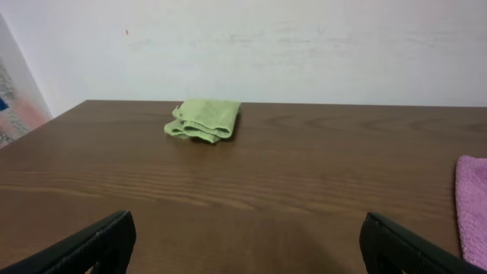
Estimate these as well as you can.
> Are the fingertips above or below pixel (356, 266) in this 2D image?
The fingertips appear above pixel (356, 266) in the 2D image.
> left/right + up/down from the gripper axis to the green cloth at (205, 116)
The gripper should go 77 millimeters to the left and 104 millimeters down.
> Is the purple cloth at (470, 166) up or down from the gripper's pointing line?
Shift down.
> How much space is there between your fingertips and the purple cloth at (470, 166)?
Looks like 446 millimeters.
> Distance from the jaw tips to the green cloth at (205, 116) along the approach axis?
It's 380 millimeters.
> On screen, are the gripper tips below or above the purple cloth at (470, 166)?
In the image, the gripper tips are below the purple cloth at (470, 166).
